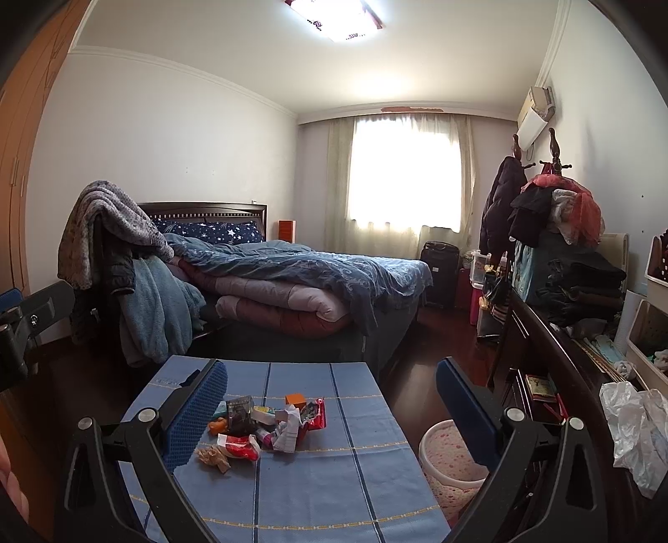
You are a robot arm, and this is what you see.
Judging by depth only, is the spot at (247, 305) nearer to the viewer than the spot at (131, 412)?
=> no
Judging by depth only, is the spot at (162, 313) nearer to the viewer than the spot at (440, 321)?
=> yes
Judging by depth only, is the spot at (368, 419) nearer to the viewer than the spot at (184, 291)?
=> yes
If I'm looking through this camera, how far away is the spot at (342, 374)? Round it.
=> Its depth is about 0.64 m.
